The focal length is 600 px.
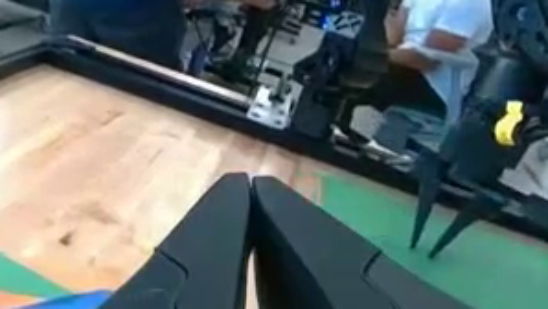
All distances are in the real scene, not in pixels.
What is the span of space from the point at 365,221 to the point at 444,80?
1732 mm

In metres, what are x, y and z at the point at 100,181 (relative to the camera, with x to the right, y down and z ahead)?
(-0.154, 0.024, 0.516)

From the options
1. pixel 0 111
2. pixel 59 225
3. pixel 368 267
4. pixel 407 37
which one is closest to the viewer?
pixel 368 267

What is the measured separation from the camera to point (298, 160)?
0.730m

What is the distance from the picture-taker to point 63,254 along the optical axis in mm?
400

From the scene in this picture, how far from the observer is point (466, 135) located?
57.3 cm

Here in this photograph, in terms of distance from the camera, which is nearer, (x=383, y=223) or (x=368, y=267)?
(x=368, y=267)

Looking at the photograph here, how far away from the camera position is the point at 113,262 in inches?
16.32

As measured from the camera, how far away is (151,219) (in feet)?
1.595

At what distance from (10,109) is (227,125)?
276 millimetres

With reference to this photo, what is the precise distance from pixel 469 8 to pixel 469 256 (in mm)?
1688

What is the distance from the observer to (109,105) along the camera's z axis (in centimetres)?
69.3

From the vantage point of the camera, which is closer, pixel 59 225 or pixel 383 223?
pixel 59 225

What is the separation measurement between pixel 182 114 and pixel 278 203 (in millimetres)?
668

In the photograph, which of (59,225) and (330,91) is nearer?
(59,225)

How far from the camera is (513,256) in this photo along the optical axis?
681 millimetres

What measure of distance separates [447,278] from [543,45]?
0.226 metres

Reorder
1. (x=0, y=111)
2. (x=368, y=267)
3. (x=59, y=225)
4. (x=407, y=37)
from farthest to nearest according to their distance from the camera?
(x=407, y=37) → (x=0, y=111) → (x=59, y=225) → (x=368, y=267)

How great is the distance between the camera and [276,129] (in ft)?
2.496

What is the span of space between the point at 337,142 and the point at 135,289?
2.385ft

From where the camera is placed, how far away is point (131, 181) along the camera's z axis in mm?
537

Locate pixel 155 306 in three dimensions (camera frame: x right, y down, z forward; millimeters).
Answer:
(-12, 15, 60)

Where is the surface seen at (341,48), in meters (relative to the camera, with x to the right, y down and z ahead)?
(0.078, -0.127, 0.719)
